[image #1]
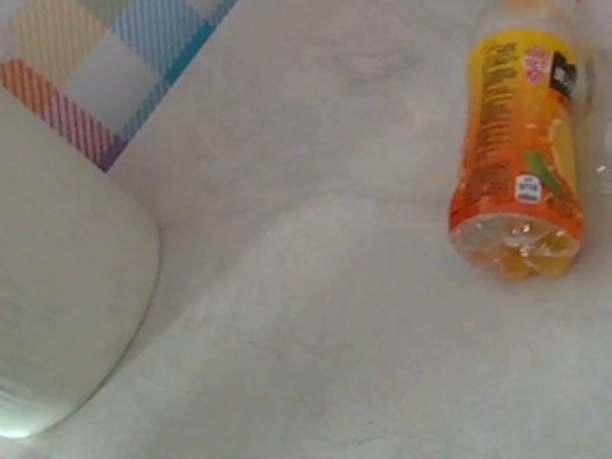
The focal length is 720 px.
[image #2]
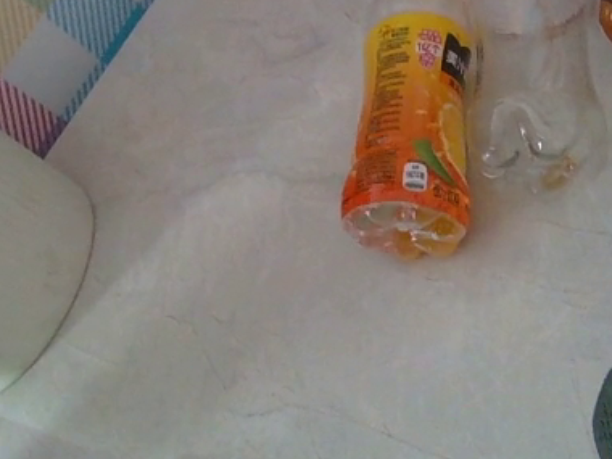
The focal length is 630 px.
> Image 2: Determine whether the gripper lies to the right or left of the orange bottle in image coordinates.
left
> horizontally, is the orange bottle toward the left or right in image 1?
right
